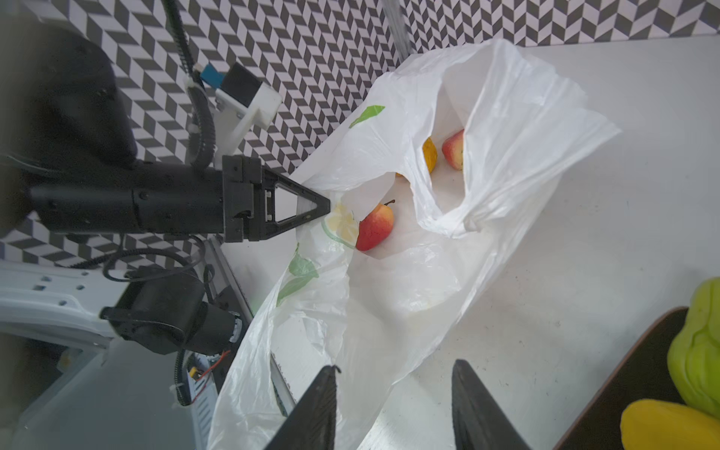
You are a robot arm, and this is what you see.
lateral correction for the bag near [506, 116]: Right.
tip-to-dark plate near [623, 374] offset: 19.3cm to the right / 9.3cm down / 6.7cm forward.
remaining stroke from the jaw tips to the red-yellow pear near [376, 228]: 26.7cm.
the bag near [506, 116] along-axis offset from the gripper tips: 10.8cm.
